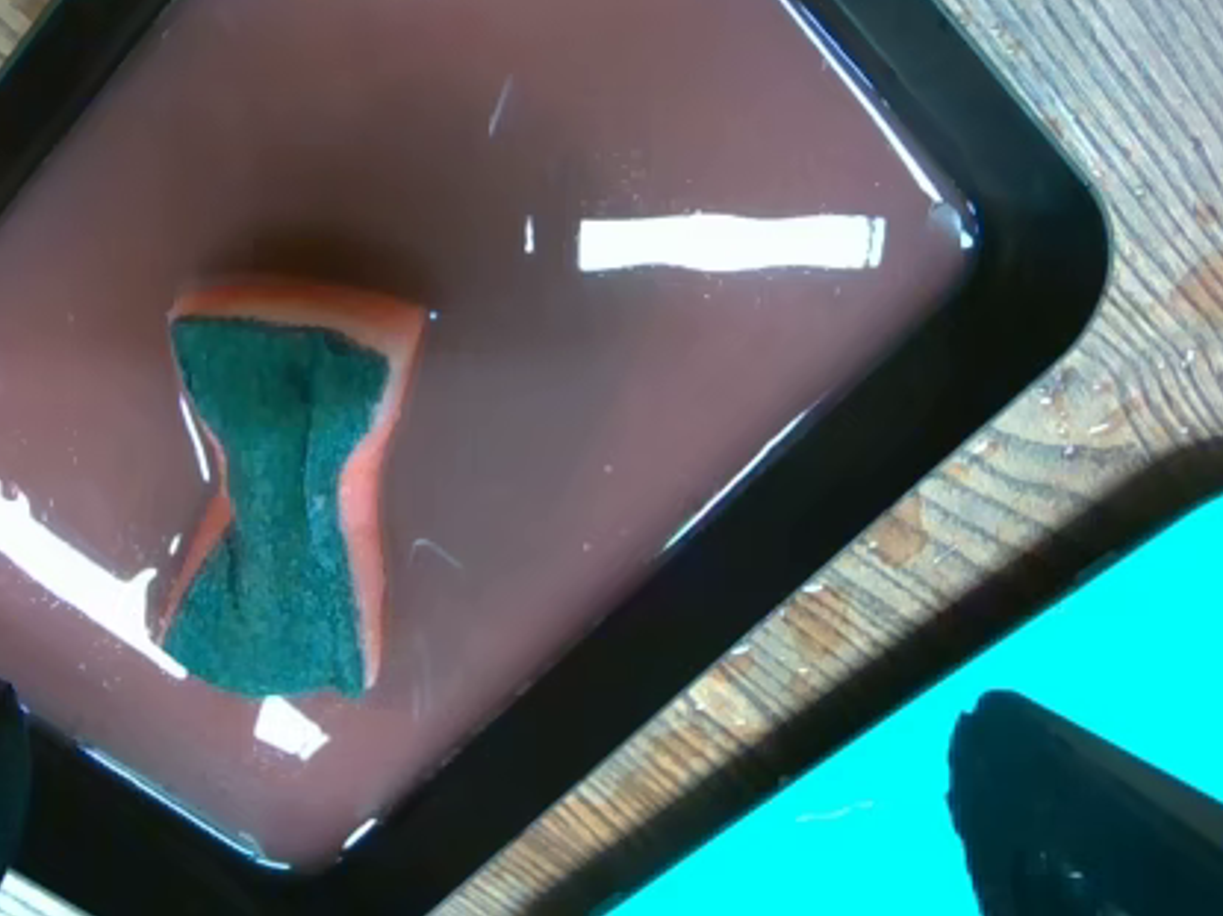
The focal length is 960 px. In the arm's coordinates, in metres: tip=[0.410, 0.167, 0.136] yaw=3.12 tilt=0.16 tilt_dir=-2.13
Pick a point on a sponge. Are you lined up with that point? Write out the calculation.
Sponge: at (296, 349)
Going straight down, the gripper lands at: (443, 357)
Offset right in the image: about -0.030 m
Offset up in the image: about 0.010 m
Image right, in the arm's axes = (cos(yaw), sin(yaw)) = (cos(3.12), sin(3.12)) = (-1.000, 0.022)
Image up, in the arm's axes = (-sin(yaw), cos(yaw)) = (-0.022, -1.000)
Move = offset right * image right + offset up * image up = -0.030 * (-1.000, 0.022) + 0.010 * (-0.022, -1.000) = (0.030, -0.011) m
Target = tip + move = (0.410, 0.167) + (0.030, -0.011) = (0.440, 0.156) m
Distance to move = sqrt(0.030^2 + (-0.011)^2) = 0.032 m
Lined up (within 0.02 m)? 0.032 >= 0.02, so no
